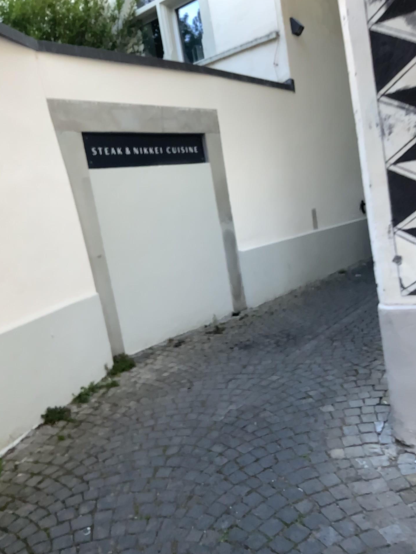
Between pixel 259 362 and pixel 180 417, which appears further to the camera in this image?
pixel 259 362

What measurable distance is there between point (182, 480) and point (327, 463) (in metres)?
0.65

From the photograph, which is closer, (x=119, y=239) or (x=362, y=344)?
(x=362, y=344)

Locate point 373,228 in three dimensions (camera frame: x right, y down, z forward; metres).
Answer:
(0.70, -0.21, 2.01)

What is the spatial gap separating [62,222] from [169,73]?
6.47 ft

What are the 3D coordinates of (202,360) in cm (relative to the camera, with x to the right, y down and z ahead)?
(-4, 65, 371)

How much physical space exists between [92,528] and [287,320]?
9.69 feet

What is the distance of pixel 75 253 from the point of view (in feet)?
11.5

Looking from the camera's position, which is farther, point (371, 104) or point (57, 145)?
point (57, 145)

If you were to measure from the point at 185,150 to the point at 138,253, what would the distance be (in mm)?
1216

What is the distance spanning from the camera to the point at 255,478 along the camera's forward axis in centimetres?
207

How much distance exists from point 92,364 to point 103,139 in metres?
1.84

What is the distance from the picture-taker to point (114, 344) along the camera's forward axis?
3.89m

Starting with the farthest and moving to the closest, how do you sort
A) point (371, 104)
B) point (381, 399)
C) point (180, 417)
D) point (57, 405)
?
point (57, 405), point (180, 417), point (381, 399), point (371, 104)

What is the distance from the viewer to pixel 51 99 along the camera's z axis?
347 centimetres

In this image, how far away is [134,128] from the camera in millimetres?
4128

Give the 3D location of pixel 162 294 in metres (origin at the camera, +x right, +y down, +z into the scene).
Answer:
(-0.41, 0.16, 4.34)

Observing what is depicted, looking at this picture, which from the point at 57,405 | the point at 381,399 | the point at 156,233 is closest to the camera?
the point at 381,399

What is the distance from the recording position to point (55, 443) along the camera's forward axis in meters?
2.62

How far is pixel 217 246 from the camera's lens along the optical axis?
4.91 meters

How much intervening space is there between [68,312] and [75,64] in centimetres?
194

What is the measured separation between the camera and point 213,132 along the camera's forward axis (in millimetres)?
4868

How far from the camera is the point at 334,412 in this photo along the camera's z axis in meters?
2.52
